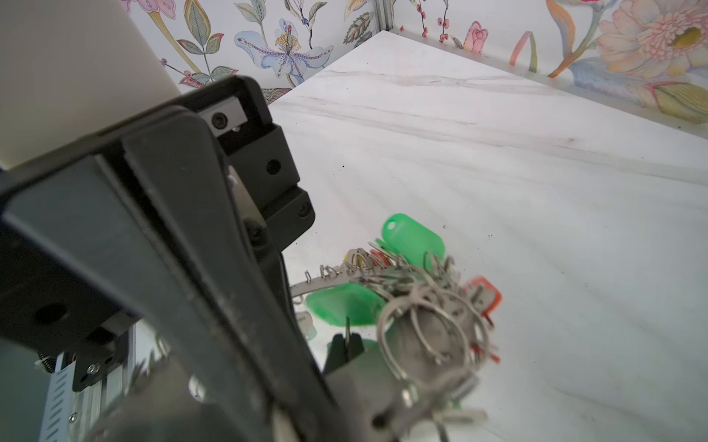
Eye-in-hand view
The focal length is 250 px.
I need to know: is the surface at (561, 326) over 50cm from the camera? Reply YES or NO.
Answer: NO.
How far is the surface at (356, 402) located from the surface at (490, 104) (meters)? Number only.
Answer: 0.455
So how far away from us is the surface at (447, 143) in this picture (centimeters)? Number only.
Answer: 37.8
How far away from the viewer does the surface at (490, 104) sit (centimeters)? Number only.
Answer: 39.8
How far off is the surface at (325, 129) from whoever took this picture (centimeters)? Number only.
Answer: 48.2
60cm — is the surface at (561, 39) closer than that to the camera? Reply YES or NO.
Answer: YES.
